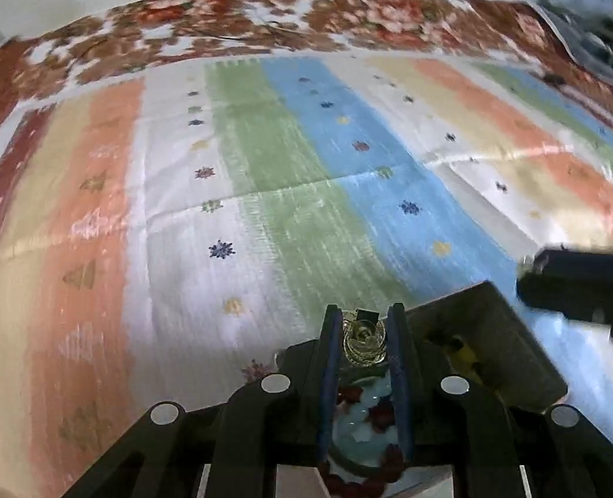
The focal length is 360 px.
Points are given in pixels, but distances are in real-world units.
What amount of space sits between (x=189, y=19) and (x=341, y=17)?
16.37 inches

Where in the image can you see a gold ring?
(365, 341)

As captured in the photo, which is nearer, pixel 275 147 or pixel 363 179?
pixel 363 179

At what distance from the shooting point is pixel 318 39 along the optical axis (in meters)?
0.76

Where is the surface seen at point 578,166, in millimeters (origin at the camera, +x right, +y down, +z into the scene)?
(429, -130, 445)

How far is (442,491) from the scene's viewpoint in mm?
176

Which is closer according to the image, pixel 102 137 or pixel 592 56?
pixel 102 137

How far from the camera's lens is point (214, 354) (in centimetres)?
24.3

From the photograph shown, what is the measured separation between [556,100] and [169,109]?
32.69 inches

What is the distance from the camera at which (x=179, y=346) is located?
244 millimetres

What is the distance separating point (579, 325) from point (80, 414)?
0.39 m

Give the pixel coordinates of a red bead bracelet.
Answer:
[363,485]

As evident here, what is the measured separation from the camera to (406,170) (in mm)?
396

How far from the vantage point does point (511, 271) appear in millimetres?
291

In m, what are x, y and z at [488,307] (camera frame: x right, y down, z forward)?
(0.115, 0.039, 0.207)

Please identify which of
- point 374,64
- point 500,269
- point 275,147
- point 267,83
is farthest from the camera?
point 374,64

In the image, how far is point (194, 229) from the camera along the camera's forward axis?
1.067 ft

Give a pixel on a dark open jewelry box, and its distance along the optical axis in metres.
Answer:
(498, 341), 0.204 metres

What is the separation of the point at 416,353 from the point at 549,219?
360mm

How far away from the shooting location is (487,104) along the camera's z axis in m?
0.57
